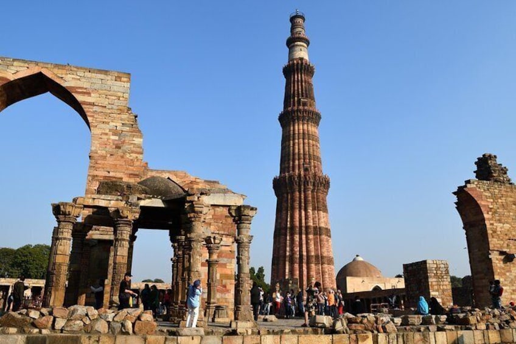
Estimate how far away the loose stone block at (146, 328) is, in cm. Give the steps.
Endpoints: (133, 327), (156, 328)
True size ≈ 34.9 cm
Size in the image = √((156 − 133)² + (328 − 327)²) = 23 px
Focal length ≈ 420 px
Distance from the camera = focal length × true size / size in the image = 420 × 34.9 / 23 = 637.3 cm
